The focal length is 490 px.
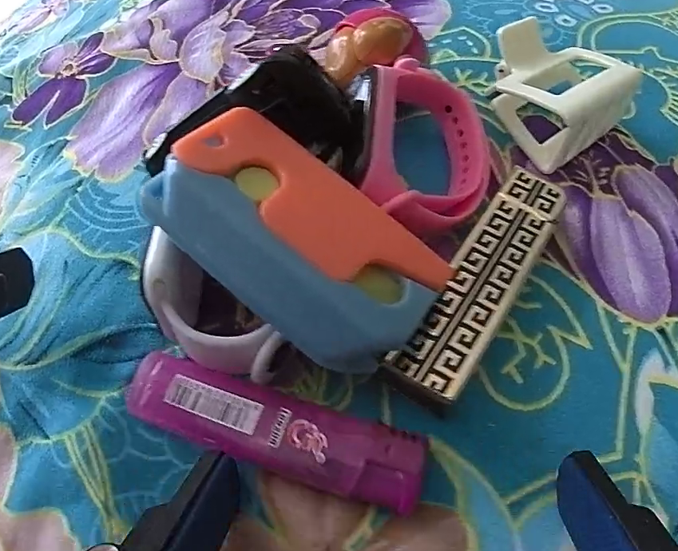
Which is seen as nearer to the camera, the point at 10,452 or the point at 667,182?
the point at 10,452

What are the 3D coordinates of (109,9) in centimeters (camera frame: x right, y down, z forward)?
(-16.2, -18.7, 27.7)

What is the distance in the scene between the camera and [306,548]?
105 mm

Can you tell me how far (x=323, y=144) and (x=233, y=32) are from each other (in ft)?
0.470

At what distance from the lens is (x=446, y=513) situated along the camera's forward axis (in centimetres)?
10.6

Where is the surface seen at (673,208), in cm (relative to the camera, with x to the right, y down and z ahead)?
(12.0, -2.8, 14.7)

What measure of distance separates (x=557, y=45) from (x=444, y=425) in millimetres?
183

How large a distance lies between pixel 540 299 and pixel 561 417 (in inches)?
1.45

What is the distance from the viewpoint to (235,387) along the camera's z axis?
0.119 m

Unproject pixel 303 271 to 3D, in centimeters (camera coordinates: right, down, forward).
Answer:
(-0.7, -0.1, 10.0)

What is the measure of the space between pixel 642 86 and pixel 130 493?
0.251 m

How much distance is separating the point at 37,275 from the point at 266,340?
10.9cm

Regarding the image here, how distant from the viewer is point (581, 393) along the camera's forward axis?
0.118 metres

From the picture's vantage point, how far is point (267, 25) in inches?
9.03

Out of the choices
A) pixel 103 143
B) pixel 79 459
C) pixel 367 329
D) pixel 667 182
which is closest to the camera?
pixel 367 329

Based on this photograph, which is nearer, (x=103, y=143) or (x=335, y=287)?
(x=335, y=287)

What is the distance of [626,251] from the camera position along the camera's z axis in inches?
5.54

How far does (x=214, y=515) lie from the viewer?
95 millimetres

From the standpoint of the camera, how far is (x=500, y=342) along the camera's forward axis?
13.0 centimetres

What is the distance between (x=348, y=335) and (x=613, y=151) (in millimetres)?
138

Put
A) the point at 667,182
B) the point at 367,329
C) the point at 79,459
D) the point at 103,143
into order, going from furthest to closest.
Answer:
the point at 103,143, the point at 667,182, the point at 79,459, the point at 367,329

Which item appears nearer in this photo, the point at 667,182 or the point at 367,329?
the point at 367,329

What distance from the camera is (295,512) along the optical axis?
0.362ft
